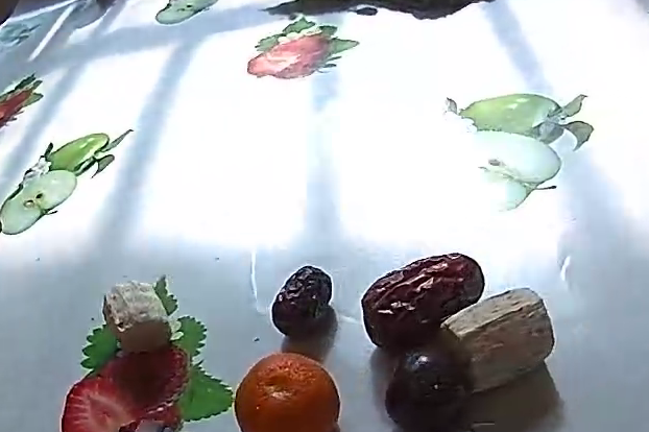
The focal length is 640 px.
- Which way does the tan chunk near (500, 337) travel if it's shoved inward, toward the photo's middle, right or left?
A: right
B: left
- B: left
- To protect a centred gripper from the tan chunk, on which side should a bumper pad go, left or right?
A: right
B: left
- A: right
